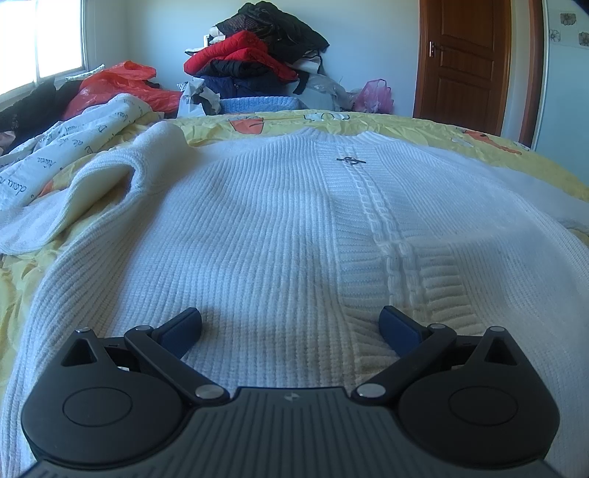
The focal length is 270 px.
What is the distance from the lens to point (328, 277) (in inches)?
6.70

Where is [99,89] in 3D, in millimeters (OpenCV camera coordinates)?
(-644, -524, 645)

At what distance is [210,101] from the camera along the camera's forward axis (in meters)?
0.719

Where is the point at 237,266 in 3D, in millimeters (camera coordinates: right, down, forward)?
(-35, 13, 174)

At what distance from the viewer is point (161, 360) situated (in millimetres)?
71

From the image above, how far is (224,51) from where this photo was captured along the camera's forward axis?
4.342 ft

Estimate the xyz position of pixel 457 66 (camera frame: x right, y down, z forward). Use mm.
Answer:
(1401, -1510, 1643)

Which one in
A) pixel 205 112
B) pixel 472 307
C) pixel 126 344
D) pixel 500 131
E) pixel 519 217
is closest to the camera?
pixel 126 344

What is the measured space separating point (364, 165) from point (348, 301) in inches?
9.01

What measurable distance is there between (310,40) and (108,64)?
185.4 cm

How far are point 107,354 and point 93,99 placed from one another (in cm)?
95.3

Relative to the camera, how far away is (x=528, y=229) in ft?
0.699

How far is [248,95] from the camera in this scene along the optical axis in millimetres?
1393

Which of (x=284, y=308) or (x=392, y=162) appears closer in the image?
(x=284, y=308)

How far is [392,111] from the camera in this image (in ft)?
6.640

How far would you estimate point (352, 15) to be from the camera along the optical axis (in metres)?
1.597

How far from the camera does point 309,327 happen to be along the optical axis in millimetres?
139

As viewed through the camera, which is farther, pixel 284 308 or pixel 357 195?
pixel 357 195

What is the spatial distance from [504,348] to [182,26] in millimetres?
2828

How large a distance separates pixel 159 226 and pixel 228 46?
161.5 centimetres

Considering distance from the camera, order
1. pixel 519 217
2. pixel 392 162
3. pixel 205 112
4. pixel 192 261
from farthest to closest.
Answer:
1. pixel 205 112
2. pixel 392 162
3. pixel 519 217
4. pixel 192 261

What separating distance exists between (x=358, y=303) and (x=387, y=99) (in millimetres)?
2094
